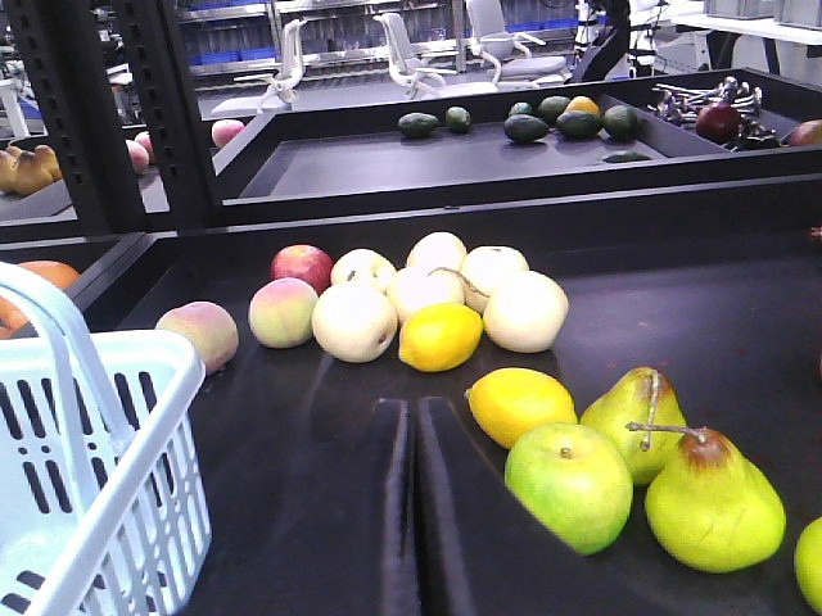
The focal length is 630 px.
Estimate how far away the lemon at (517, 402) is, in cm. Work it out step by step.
Physical span ~ 7.4 cm
Edges: (475, 419), (563, 386)
Span in pixels = sqrt((563 - 475)**2 + (419 - 386)**2) = 94 px
Distance = focal length * physical span / span in pixels = 630 * 7.4 / 94 = 49.6 cm
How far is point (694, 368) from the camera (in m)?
0.589
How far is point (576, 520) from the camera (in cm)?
37.9
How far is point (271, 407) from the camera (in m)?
0.603
